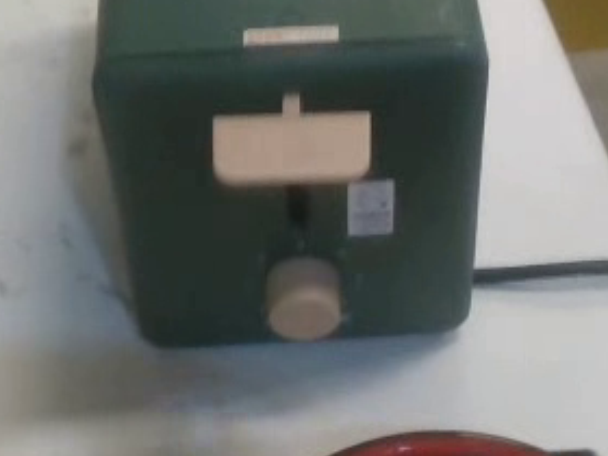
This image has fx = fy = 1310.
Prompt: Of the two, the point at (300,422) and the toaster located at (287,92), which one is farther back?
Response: The point at (300,422)

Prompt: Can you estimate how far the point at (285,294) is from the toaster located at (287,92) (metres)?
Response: 0.090m

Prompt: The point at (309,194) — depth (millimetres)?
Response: 457mm

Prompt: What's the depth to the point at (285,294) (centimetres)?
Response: 48.1cm

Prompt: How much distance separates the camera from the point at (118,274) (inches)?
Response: 22.0in

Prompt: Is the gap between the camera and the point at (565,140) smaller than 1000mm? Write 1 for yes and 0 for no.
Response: 1

